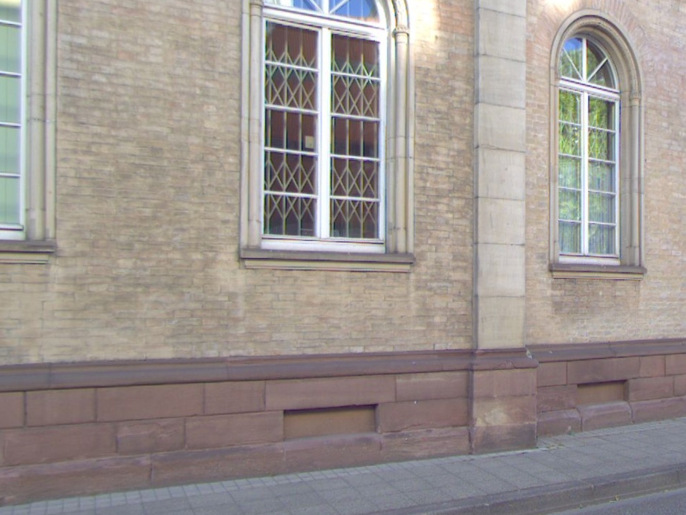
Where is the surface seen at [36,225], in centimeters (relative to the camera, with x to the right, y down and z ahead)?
(-220, -22, 581)

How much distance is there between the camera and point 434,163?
6.81 metres

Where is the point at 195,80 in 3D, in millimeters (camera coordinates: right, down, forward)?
(-1135, -1342, 6083)

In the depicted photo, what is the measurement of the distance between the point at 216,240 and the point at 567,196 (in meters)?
4.22

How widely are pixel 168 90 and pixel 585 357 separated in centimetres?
496

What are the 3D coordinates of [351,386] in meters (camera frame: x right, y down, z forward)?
(0.08, 1.09, 6.37)

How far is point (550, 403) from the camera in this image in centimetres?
746

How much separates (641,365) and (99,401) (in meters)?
5.85

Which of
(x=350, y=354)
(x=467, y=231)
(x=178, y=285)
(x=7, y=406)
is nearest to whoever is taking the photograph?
(x=7, y=406)

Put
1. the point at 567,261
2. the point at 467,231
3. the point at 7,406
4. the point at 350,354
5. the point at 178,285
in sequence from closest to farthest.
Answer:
the point at 7,406, the point at 178,285, the point at 350,354, the point at 467,231, the point at 567,261

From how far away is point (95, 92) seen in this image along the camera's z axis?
595 centimetres

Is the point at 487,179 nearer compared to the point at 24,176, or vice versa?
the point at 24,176

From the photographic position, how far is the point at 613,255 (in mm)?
8367

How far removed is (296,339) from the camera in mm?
6312

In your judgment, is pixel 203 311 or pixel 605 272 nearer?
pixel 203 311

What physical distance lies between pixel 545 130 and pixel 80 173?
4.51 meters

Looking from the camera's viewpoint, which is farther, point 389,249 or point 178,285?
point 389,249

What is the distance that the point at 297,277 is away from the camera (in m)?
6.37

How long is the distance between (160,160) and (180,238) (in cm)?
60

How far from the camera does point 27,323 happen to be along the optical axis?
5.75m

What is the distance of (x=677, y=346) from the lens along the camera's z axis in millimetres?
8446

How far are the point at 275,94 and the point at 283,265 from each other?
156 centimetres

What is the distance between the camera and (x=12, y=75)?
6004 mm
